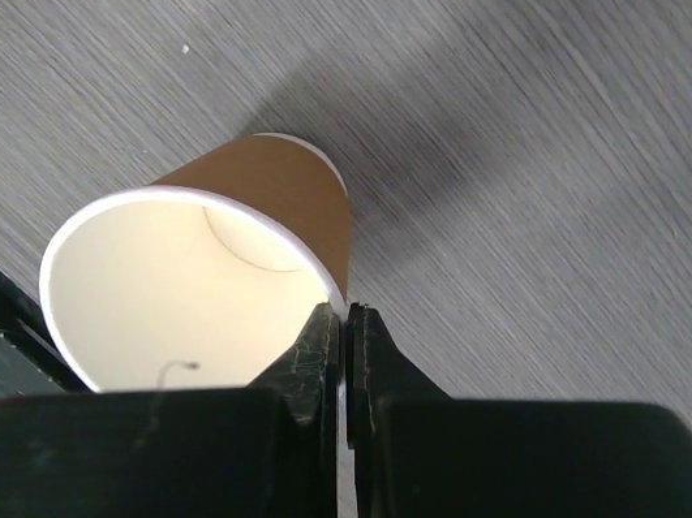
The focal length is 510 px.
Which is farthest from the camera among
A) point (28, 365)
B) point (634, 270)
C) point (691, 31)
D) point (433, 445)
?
point (28, 365)

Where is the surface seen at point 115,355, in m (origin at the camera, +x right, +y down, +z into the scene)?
(-0.071, 0.030, 0.158)

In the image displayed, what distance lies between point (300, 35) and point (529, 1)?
0.266 ft

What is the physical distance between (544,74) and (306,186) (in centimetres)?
9.3

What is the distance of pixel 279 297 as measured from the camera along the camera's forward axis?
0.206 meters

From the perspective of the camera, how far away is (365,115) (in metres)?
0.196

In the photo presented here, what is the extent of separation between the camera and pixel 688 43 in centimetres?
16.1

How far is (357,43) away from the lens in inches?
7.28

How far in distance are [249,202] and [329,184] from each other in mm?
65

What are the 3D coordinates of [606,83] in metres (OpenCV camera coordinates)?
(0.090, -0.061, 0.172)

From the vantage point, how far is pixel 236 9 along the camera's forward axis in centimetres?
18.9

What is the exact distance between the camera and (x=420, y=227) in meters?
0.212

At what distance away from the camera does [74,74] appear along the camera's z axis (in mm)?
216

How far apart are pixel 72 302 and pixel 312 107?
110 mm

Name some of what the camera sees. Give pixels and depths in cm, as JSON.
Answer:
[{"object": "lidless paper cup", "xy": [189, 283], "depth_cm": 19.1}]

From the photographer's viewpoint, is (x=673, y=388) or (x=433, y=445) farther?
(x=673, y=388)

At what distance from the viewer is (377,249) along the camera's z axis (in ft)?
0.726

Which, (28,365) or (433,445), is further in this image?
(28,365)
